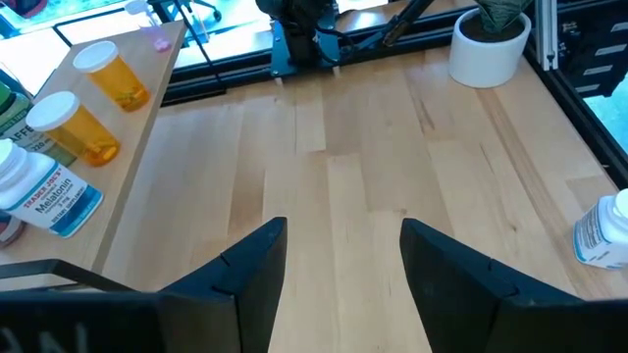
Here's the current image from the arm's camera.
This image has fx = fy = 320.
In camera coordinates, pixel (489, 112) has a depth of 449 mm.
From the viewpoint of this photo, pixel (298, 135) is 493 mm away.
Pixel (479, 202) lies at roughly 378 mm from the camera.
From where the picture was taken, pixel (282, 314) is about 348 mm away.
